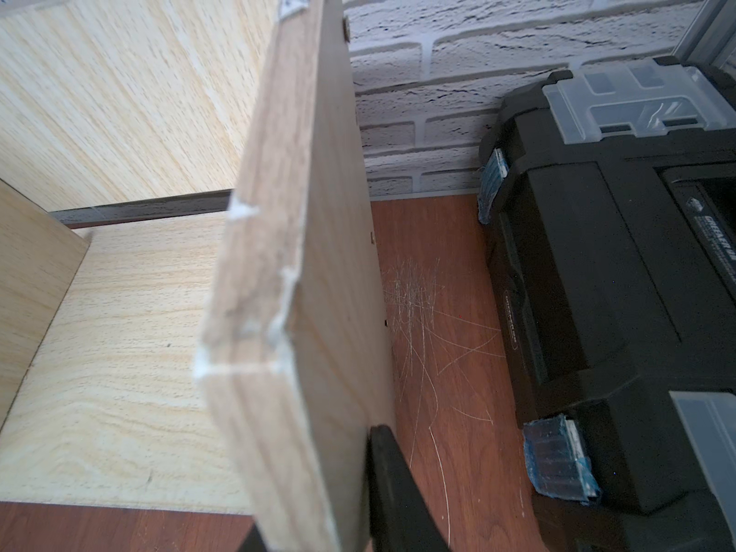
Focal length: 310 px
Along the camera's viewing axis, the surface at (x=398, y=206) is 501 mm out.
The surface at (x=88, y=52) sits 117 mm from the camera.
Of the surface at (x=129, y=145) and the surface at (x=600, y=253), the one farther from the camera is the surface at (x=600, y=253).
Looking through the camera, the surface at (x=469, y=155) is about 466 mm away.
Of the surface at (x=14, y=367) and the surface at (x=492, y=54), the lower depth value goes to the surface at (x=14, y=367).
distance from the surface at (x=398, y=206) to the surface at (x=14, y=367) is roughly 447 mm
